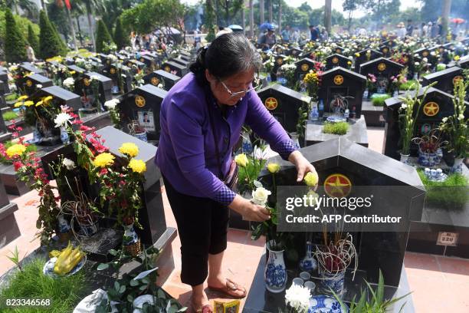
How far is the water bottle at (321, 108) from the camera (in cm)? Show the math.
Edge pixels: (321, 99), (321, 117)
True span ≈ 32.8 cm
Span in the image = 117 - 99 = 18 px
Focal length ≈ 340 px
Depth = focal length · true span / span in the image = 340 · 32.8 / 18 = 619.6 cm
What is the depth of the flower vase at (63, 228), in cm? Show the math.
Edge pixels: (62, 215), (64, 242)
True span ≈ 22.3 cm
Span in the image = √((64 - 62)² + (242 - 215)²) = 27 px
Depth = focal length · true span / span in the image = 340 · 22.3 / 27 = 280.8 cm
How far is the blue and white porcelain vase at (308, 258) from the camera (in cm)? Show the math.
Edge pixels: (311, 243), (302, 270)
True span ≈ 19.6 cm
Span in the image = √((311 - 302)² + (270 - 243)²) = 28 px
Depth = focal length · true span / span in the image = 340 · 19.6 / 28 = 238.0 cm
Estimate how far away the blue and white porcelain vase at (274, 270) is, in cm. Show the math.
Edge pixels: (272, 241), (271, 292)
True span ≈ 33.5 cm
Span in the image = √((272 - 271)² + (292 - 241)²) = 51 px
Depth = focal length · true span / span in the image = 340 · 33.5 / 51 = 223.3 cm
